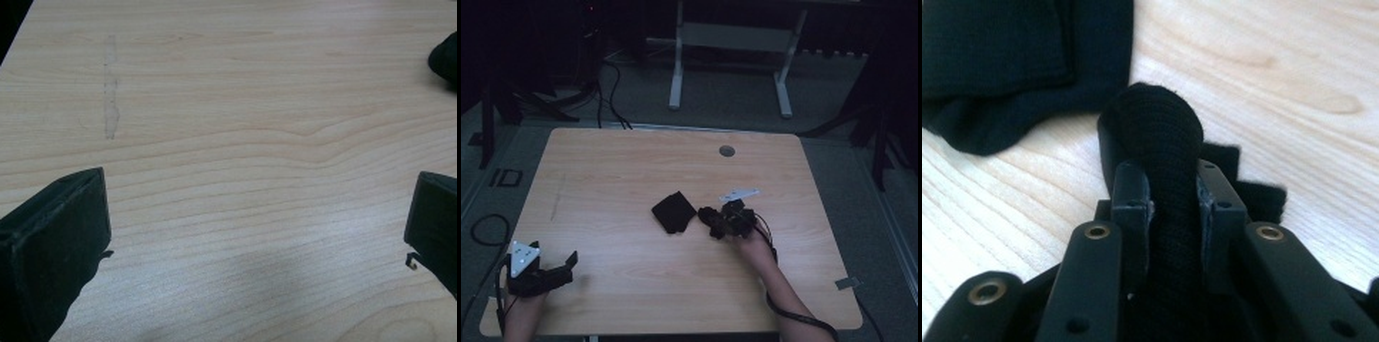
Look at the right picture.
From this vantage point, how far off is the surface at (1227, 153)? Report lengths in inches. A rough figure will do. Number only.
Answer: 5
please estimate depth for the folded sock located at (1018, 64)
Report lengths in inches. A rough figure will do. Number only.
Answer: 5
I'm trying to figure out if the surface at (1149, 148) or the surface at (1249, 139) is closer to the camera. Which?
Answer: surface at (1149, 148)
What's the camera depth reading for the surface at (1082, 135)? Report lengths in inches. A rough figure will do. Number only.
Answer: 5
